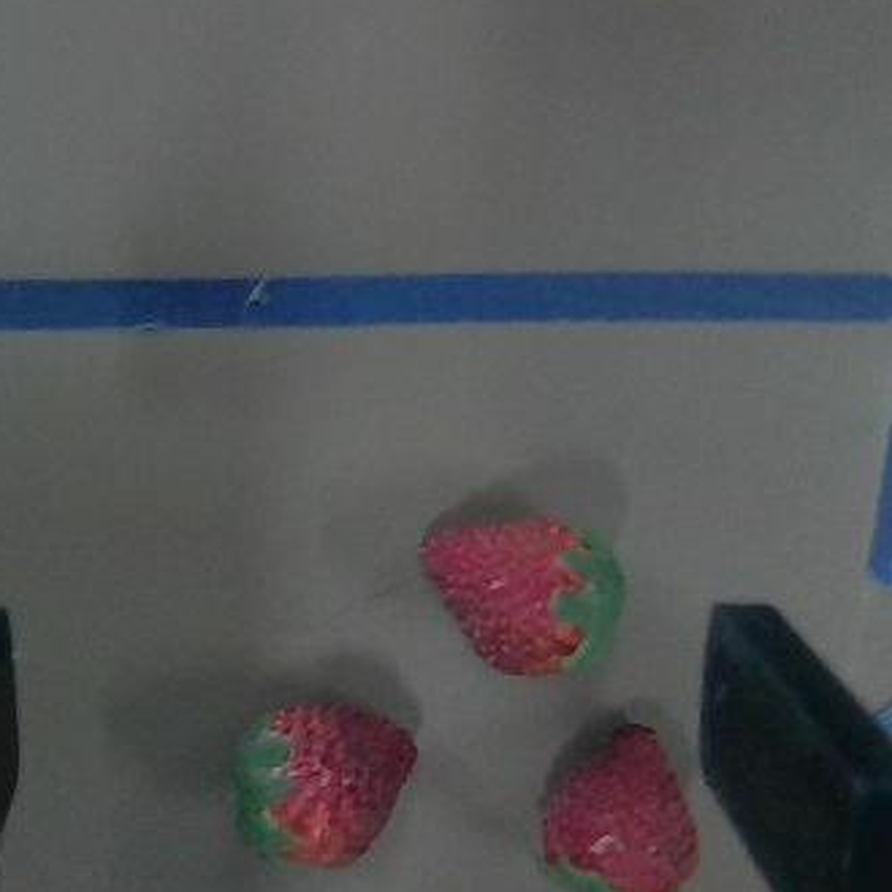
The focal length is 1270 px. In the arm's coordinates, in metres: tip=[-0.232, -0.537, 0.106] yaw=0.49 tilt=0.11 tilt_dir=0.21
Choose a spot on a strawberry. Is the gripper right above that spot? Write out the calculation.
Strawberry: at (318, 774)
Where the gripper would land: (281, 433)
Error right in the picture ≈ 0.004 m
Error up in the picture ≈ -0.061 m
Picture right, in the arm's axes = (cos(yaw), sin(yaw)) = (cos(0.49), sin(0.49)) = (0.882, 0.471)
Picture up, in the arm's axes = (-sin(yaw), cos(yaw)) = (-0.471, 0.882)
Move = error right × picture right + error up × picture up = 0.004 × (0.882, 0.471) + (-0.061) × (-0.471, 0.882) = (0.032, -0.052) m
Goal = tip + move = (-0.232, -0.537) + (0.032, -0.052) = (-0.200, -0.589) m
Distance to move = √(0.032² + (-0.052)²) = 0.061 m
Lined up (within 0.02 m)? 0.061 ≥ 0.02, so no
